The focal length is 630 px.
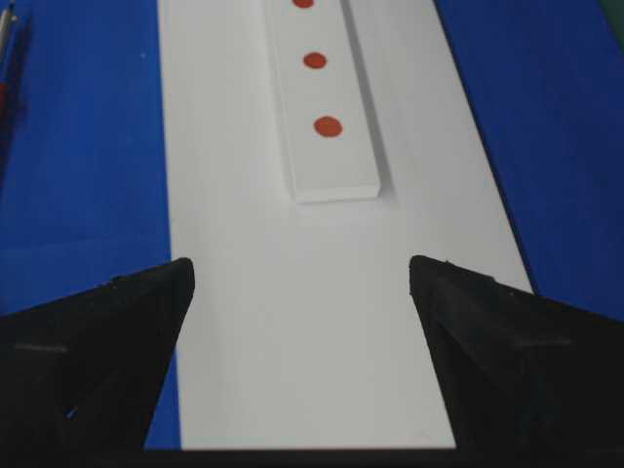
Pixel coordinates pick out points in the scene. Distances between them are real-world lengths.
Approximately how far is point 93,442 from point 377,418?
0.851ft

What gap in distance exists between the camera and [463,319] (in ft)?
0.382

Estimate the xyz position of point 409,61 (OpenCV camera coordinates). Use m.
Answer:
(0.079, -0.140, 0.491)

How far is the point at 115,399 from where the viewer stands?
0.123 metres

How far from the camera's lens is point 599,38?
51.0 cm

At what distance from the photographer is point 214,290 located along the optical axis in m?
0.396

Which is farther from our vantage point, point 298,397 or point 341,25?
point 341,25

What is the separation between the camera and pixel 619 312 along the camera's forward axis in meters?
0.388

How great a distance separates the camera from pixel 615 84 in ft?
1.588

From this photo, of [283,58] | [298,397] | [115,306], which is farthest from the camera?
[283,58]

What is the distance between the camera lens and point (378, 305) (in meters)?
0.390

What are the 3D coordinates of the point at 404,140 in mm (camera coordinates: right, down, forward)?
(69, -73, 453)

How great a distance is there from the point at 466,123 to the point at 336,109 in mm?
97

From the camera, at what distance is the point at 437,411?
1.171 feet

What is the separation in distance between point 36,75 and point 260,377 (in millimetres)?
286

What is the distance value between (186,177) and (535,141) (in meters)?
0.248

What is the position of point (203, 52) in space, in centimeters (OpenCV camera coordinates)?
(-8.1, -14.7, 48.9)

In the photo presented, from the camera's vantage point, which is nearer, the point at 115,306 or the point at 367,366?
the point at 115,306

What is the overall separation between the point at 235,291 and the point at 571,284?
21.1 centimetres

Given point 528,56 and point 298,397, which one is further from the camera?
point 528,56

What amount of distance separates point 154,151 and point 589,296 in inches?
11.87

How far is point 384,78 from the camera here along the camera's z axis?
482mm

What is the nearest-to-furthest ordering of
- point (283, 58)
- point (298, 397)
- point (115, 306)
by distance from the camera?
point (115, 306)
point (298, 397)
point (283, 58)
